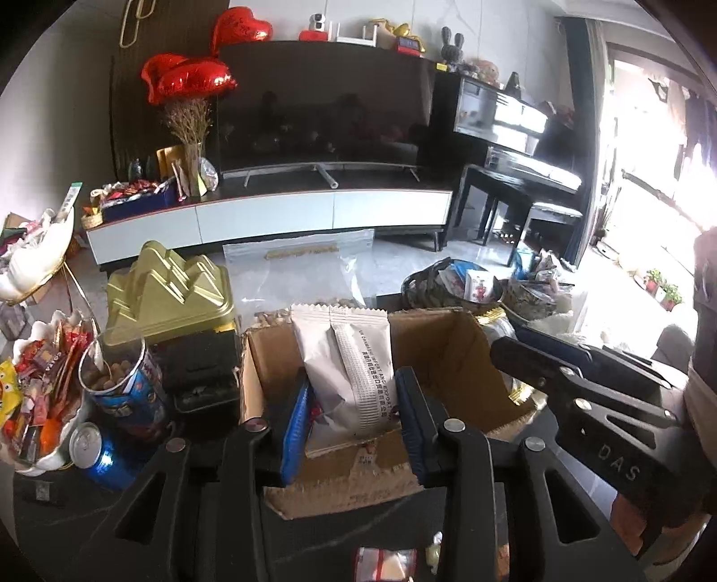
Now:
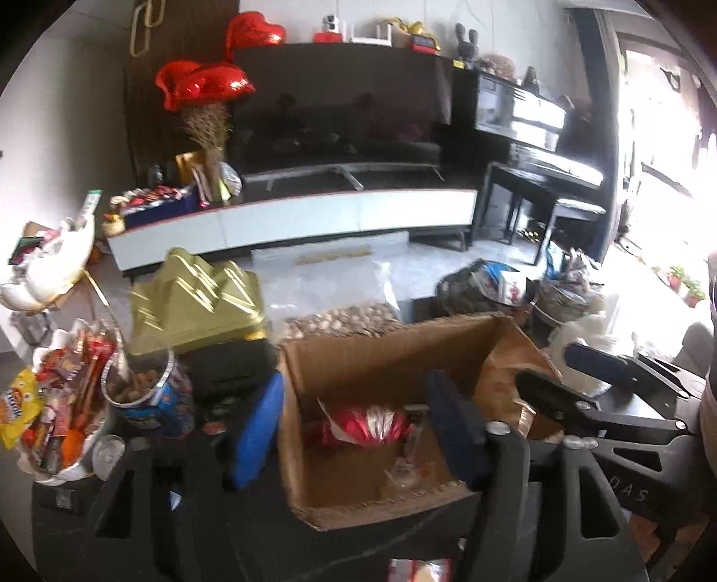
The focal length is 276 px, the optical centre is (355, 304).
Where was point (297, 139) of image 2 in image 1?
[277, 136]
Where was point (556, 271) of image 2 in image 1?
[525, 271]
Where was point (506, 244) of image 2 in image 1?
[480, 245]
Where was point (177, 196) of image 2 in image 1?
[155, 190]
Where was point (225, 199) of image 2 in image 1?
[202, 195]
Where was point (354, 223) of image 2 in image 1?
[329, 221]
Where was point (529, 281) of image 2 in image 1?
[497, 280]
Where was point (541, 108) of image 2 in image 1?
[523, 113]
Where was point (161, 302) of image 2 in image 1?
[136, 294]
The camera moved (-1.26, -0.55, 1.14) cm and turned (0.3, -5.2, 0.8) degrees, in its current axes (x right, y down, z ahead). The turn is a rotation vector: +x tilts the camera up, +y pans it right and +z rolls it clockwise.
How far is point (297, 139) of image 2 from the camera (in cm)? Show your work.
In image 1: (277, 136)
Lens distortion: too large to triangulate
Depth ~ 120.4 cm
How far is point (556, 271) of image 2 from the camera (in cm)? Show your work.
In image 1: (525, 271)
Lens distortion: too large to triangulate
Depth ~ 45.7 cm
